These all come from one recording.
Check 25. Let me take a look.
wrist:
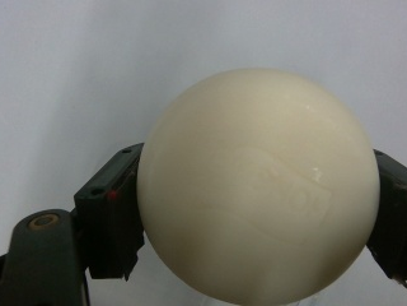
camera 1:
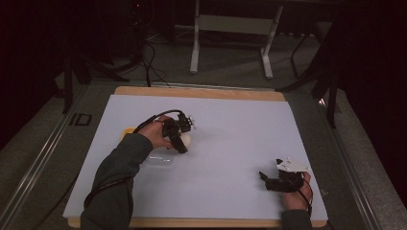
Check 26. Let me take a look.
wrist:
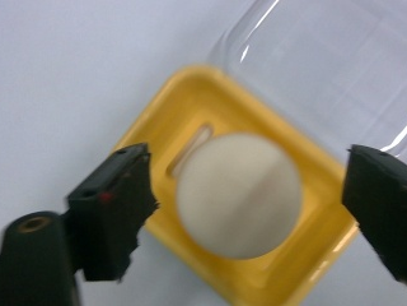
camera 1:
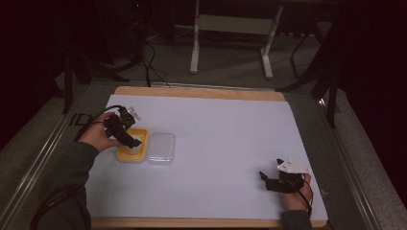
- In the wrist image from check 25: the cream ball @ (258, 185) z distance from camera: 6.0 centimetres
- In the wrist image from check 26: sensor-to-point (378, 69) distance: 16.7 centimetres
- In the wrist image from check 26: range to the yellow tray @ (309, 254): 15.1 centimetres
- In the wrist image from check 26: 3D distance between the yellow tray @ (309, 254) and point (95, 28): 20.7 centimetres
